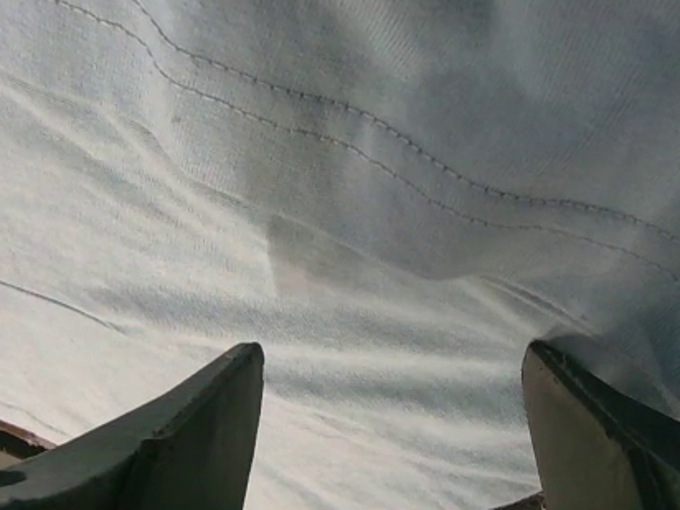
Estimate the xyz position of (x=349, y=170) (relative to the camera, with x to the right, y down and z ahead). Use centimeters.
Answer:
(0.2, -1.5, 11.8)

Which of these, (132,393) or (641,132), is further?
(132,393)

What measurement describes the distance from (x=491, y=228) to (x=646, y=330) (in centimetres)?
3.5

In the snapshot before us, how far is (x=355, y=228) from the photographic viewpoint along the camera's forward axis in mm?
126

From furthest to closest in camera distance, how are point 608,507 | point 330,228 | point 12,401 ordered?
point 12,401
point 330,228
point 608,507

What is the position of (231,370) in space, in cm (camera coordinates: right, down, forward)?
(-2.1, 2.2, 12.7)

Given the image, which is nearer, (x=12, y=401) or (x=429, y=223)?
(x=429, y=223)

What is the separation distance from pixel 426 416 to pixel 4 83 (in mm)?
126

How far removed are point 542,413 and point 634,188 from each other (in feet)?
0.179

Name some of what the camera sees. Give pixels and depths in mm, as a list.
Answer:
- cloth [410,118]: 106 mm

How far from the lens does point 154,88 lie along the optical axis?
0.405 ft

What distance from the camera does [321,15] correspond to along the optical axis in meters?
0.099

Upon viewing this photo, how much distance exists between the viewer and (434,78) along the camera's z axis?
99 mm

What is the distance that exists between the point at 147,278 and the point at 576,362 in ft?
0.375

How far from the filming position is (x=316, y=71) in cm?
10.8

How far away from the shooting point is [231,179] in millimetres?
129

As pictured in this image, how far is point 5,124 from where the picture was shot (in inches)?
6.16

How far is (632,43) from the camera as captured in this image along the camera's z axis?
8.2 centimetres
